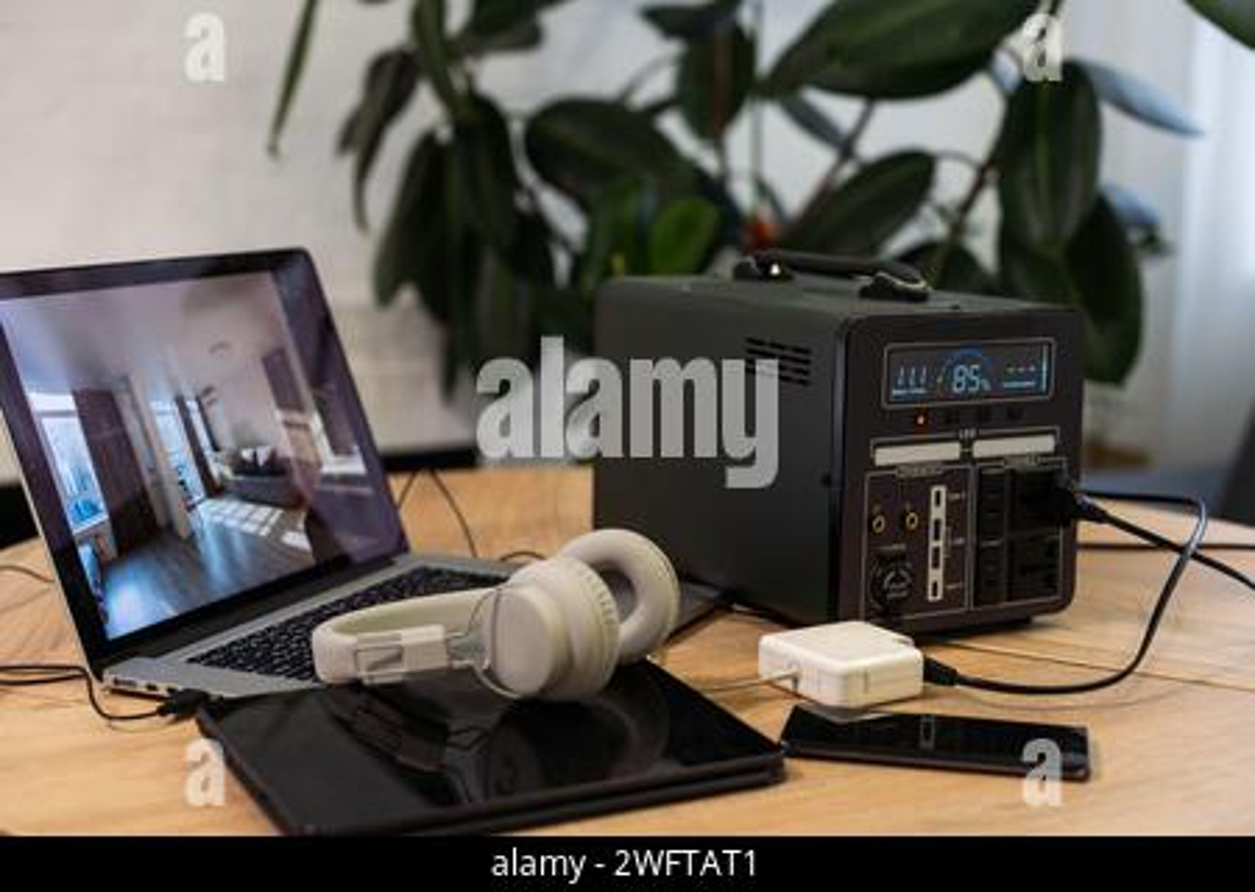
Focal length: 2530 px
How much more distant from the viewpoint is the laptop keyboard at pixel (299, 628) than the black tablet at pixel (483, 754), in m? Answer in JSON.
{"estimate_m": 0.19}
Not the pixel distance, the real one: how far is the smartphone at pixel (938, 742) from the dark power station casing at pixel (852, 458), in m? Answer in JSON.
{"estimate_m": 0.18}
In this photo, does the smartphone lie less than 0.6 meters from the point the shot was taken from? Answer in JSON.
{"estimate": false}
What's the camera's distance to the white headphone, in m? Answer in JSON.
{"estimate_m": 1.15}
